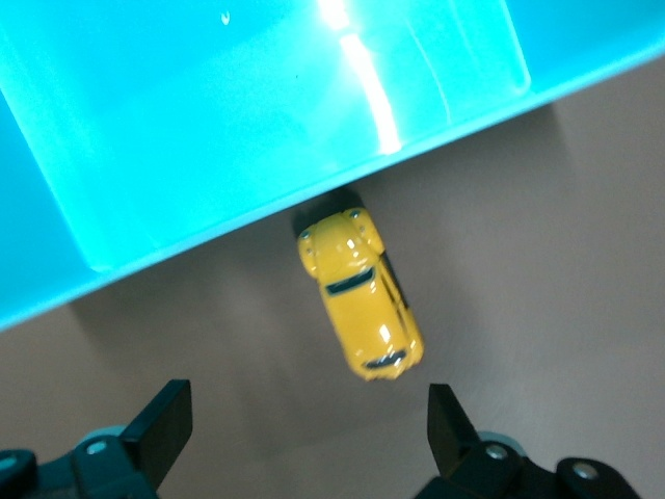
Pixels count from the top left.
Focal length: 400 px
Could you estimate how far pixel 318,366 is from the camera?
26.9 centimetres
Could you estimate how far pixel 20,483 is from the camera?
9.5 centimetres
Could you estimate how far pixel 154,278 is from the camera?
26.8 centimetres
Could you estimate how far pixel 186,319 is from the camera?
27.1 centimetres
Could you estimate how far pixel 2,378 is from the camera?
29.2 centimetres
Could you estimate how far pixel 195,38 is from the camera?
24.2 centimetres
